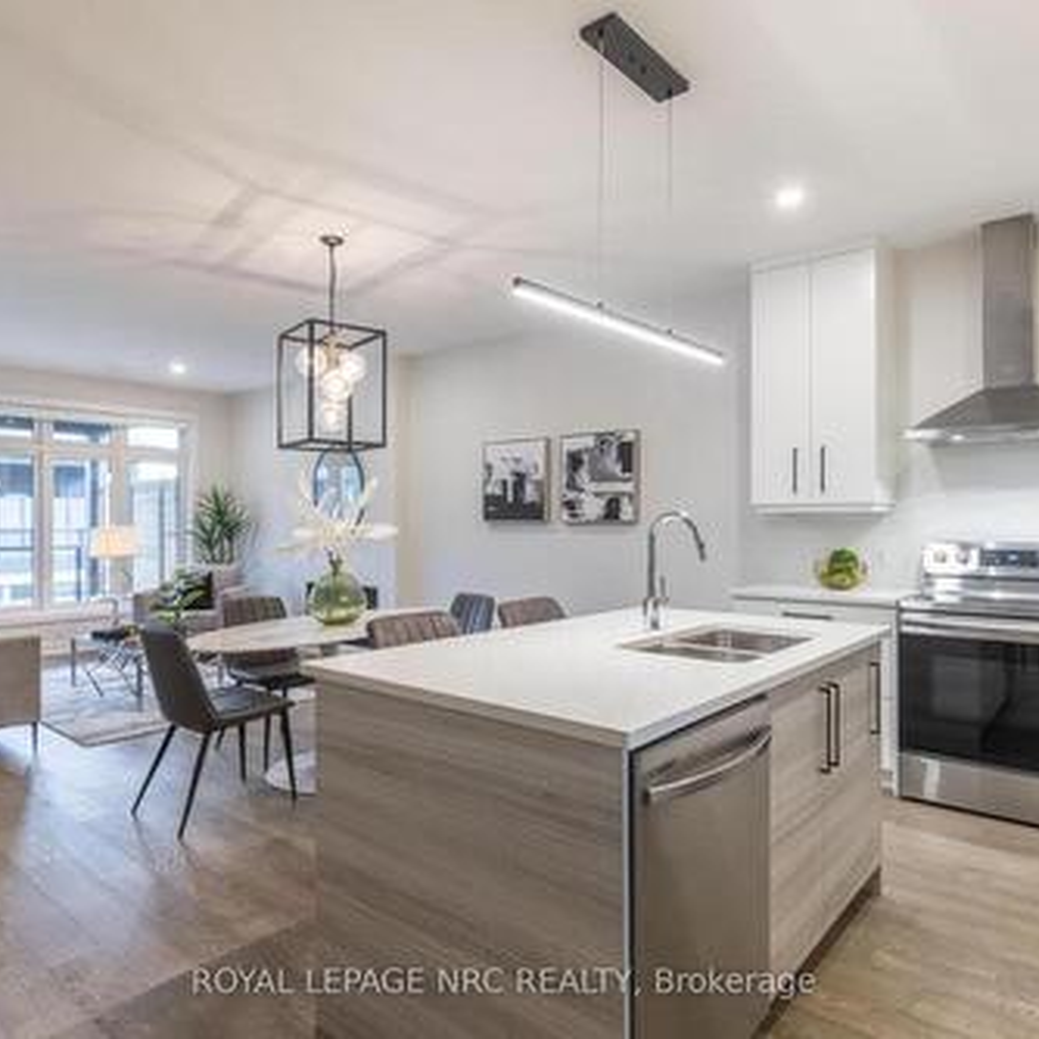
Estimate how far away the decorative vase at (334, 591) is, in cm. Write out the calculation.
Endpoints: (336, 556), (336, 625)
Physical size: about 34.6 cm
Apparent size = 625 - 556 = 69 px
Focal length: about 770 px
Depth = focal length * physical size / apparent size = 770 * 34.6 / 69 = 386.1 cm
